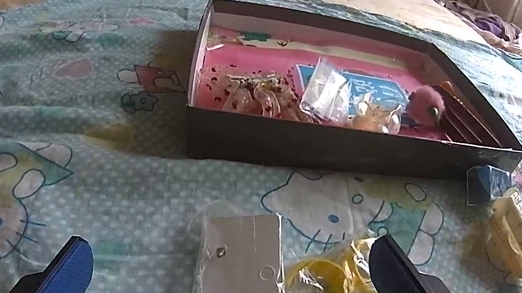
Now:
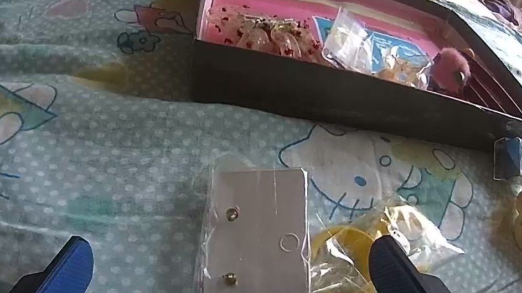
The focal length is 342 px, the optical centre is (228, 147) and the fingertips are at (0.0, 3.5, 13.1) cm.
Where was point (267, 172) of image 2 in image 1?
[248, 218]
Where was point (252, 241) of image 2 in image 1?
[237, 272]
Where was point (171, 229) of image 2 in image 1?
[173, 265]
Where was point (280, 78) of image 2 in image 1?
[261, 133]
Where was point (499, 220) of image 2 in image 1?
[471, 243]
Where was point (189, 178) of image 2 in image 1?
[185, 223]
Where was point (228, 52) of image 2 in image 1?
[215, 116]
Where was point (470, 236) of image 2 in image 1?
[440, 259]
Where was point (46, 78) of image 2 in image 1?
[61, 137]
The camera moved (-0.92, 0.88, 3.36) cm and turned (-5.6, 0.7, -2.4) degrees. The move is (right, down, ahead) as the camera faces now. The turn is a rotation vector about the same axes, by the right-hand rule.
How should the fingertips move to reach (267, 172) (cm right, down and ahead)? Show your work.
In image 1: (248, 218)
Lens distortion: small
With the camera's turn undone = (248, 218) rotated by (5.6, -0.7, 2.4) degrees = (241, 184)
Parallax in x = 241 - 267 = -26 px
Pixels from centre = 241 - 228 = 13 px
Depth = (focal length × move right - pixels from centre × move ahead) / parallax = (342 × (-0.92) - 13 × 3.36) / (-26) = (-314.64 - 43.68) / (-26) = -358.32 / (-26) = 13.8 cm
Right of the camera = (x - centre x) × depth / focal length = (267 - 228) × 13.8 / 342 = 1.6 cm
Down from the camera = (y - centre y) × depth / focal length = (172 - 147) × 13.8 / 342 = 1.0 cm
From the fingertips = (right, down, depth) - fingertips = (1.6, 1.0, 13.8) - (0.0, 3.5, 13.1) = (1.6, -2.5, 0.7) cm
Between the fingers? no
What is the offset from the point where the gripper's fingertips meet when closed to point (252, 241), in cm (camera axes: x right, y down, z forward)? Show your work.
In image 1: (237, 272)
Lens distortion: small
With the camera's turn undone = (237, 272) rotated by (5.6, -0.7, 2.4) degrees = (228, 235)
Parallax in x = 228 - 252 = -24 px
Pixels from centre = 228 - 228 = 0 px
Depth = (focal length × move right - pixels from centre × move ahead) / parallax = (342 × (-0.92) - 0 × 3.36) / (-24) = (-314.64 - 0) / (-24) = -314.64 / (-24) = 13.1 cm
Right of the camera = (x - centre x) × depth / focal length = (252 - 228) × 13.1 / 342 = 0.9 cm
Down from the camera = (y - centre y) × depth / focal length = (241 - 147) × 13.1 / 342 = 3.6 cm
From the fingertips = (right, down, depth) - fingertips = (0.9, 3.6, 13.1) - (0.0, 3.5, 13.1) = (0.9, 0.1, 0.0) cm
Between the fingers? yes
